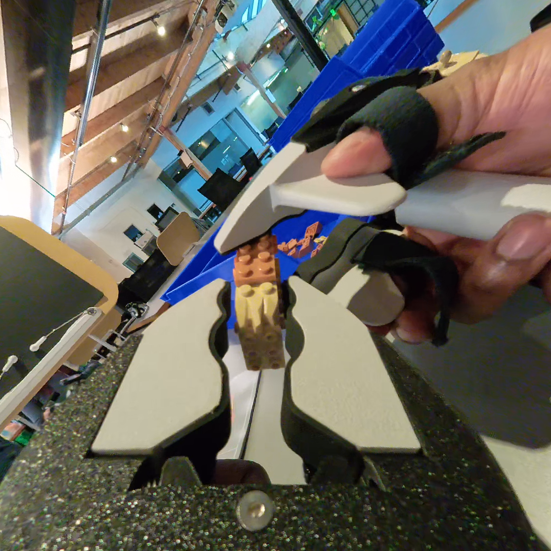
Can you tell how far pixel x=379, y=218 is from the camera in meters? Just the number.

0.186

Does pixel x=224, y=216 or pixel x=152, y=453 sit farther from the camera?

pixel x=224, y=216

How far back from the lens is pixel x=422, y=91 in meters? Just the number.

0.120

Which one is deeper in the image, pixel x=126, y=392 or pixel x=31, y=116?

pixel x=31, y=116

Does pixel x=541, y=90 sit beyond the 0.16 m mark from the camera?

no

